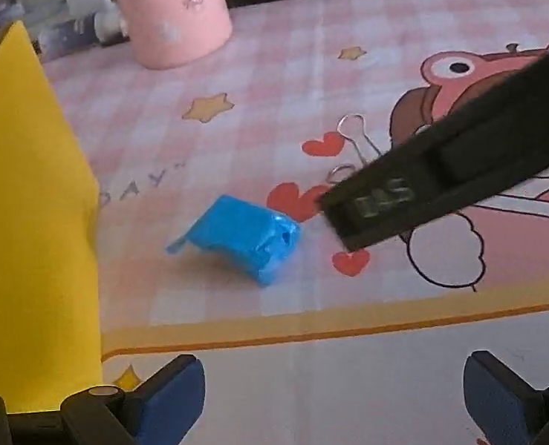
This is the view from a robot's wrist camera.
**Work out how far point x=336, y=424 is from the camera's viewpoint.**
roughly 19.3 centimeters

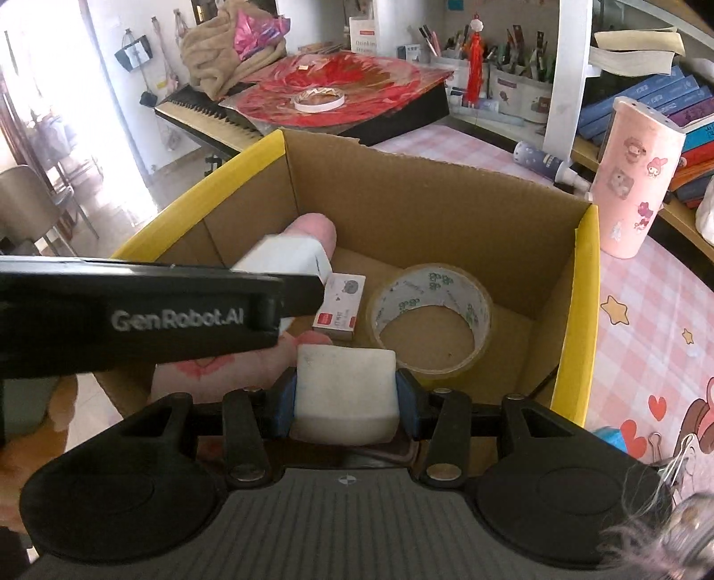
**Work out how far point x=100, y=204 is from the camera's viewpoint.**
roughly 210.4 centimeters

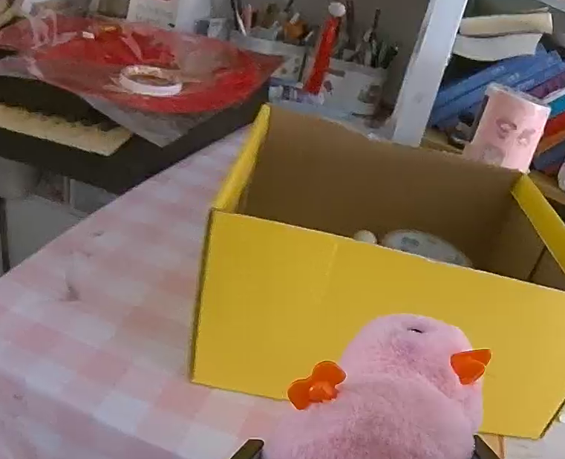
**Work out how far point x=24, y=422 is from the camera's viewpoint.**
roughly 31.5 centimeters

